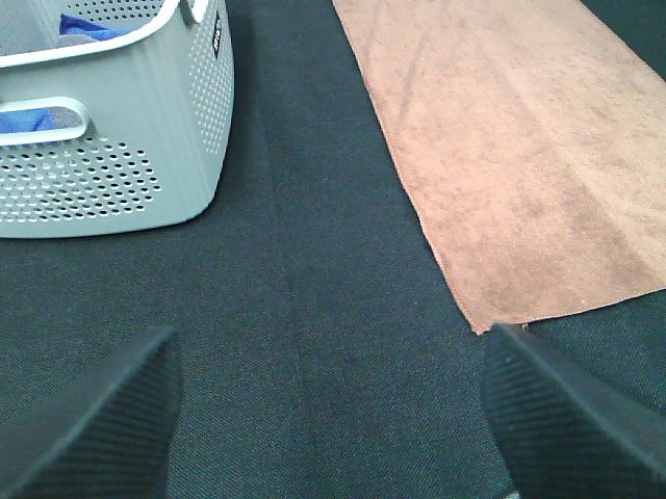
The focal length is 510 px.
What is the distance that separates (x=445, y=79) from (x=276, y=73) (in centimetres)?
20.1

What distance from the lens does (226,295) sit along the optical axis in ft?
1.364

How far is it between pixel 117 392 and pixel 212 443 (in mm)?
281

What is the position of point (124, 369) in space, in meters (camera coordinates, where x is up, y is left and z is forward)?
(-0.026, 0.037, 0.093)

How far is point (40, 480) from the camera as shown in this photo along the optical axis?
64 mm

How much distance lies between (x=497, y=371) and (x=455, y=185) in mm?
392

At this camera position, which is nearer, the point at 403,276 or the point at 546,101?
the point at 403,276

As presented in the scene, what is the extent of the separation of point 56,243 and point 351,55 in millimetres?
395

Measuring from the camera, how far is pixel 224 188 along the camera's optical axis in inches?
19.53

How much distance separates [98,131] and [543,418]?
1.200 ft

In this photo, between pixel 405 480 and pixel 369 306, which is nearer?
pixel 405 480

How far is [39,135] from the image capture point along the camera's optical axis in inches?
14.54

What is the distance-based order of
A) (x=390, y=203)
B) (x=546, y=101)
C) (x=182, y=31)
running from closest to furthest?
(x=182, y=31), (x=390, y=203), (x=546, y=101)

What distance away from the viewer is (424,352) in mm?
378

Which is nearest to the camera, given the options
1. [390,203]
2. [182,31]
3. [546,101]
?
[182,31]

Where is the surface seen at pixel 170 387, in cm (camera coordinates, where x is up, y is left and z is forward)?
(-3.5, 3.5, 11.2)

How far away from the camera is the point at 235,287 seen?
16.56 inches

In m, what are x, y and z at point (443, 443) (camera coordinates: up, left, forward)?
(-0.141, -0.073, 0.336)

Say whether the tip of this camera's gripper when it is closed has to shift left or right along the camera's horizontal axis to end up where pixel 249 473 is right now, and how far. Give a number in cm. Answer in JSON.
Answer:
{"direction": "left", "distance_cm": 5.2}

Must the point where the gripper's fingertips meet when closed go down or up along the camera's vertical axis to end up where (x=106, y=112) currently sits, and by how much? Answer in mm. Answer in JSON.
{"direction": "up", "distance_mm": 112}

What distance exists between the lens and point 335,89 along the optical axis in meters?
0.593

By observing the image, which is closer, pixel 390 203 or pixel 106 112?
pixel 106 112

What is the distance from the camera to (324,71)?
619 millimetres

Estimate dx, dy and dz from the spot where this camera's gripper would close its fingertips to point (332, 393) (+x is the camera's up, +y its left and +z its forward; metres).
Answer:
(-0.085, -0.001, 0.239)

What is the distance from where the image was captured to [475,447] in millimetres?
333

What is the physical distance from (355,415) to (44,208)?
0.986ft

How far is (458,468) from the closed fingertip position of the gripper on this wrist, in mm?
251
